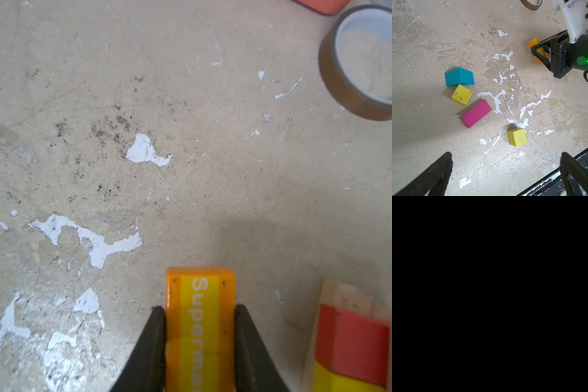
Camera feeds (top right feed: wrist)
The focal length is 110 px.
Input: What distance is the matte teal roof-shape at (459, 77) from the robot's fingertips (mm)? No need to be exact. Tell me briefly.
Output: The distance separating the matte teal roof-shape at (459, 77) from the fingertips is 178 mm.
